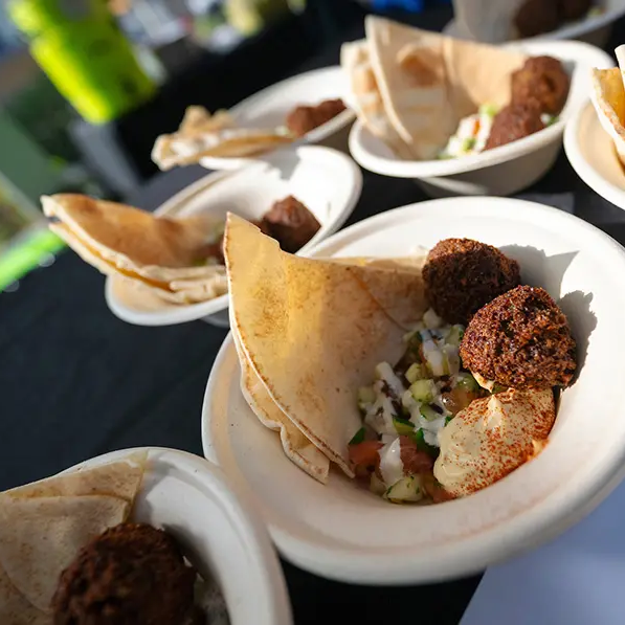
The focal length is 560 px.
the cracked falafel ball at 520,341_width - 0.042 m
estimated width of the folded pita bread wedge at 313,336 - 0.081 m
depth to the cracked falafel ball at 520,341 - 0.207 m
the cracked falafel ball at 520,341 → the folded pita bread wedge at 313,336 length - 0.092 m
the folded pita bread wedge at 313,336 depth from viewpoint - 0.248 m
